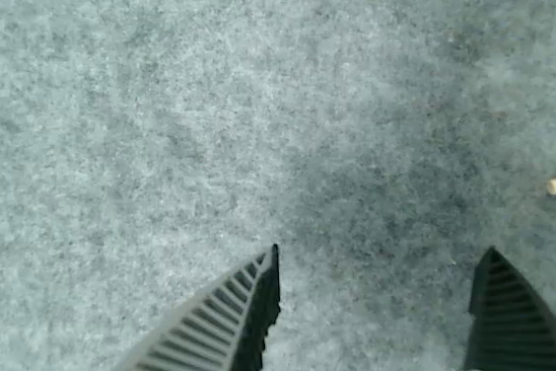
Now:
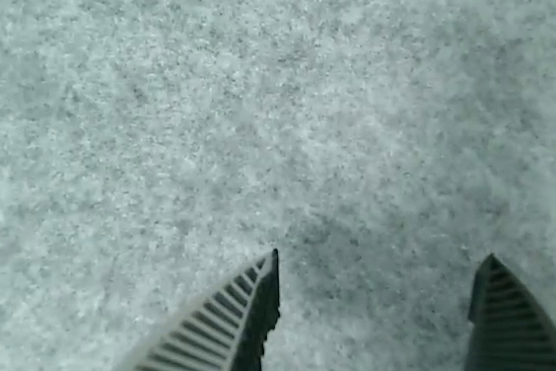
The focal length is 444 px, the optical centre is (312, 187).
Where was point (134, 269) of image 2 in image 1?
[65, 293]
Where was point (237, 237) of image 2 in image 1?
[149, 231]
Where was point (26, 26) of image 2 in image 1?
out of view
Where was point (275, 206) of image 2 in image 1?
[175, 189]
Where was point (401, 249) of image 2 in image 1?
[312, 189]
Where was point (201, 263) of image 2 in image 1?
[124, 268]
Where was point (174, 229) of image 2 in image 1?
[88, 243]
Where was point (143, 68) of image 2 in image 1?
[4, 98]
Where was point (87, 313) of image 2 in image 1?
[38, 346]
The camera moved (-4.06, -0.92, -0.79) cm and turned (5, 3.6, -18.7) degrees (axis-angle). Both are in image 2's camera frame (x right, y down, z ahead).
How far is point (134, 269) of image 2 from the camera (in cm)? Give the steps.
In image 1: (65, 293)
Lens distortion: small
Without the rotation = (65, 293) rotated by (-5, -3.6, 18.7) degrees = (-6, 244)
Disparity in x = -6 - 134 = -140 px
Pixels from centre = -6 - 312 = -318 px
Depth = (focal length × move right - pixels from centre × move ahead) / disparity = (444 × (-4.06) - (-318) × (-0.79)) / (-140) = (-1802.64 - 251.22) / (-140) = -2053.86 / (-140) = 14.7 cm
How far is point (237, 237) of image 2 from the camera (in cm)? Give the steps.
In image 1: (149, 231)
Lens distortion: small
Without the rotation = (149, 231) rotated by (-5, -3.6, 18.7) degrees = (104, 210)
Disparity in x = 104 - 237 = -133 px
Pixels from centre = 104 - 312 = -208 px
Depth = (focal length × move right - pixels from centre × move ahead) / disparity = (444 × (-4.06) - (-208) × (-0.79)) / (-133) = (-1802.64 - 164.32) / (-133) = -1966.96 / (-133) = 14.8 cm
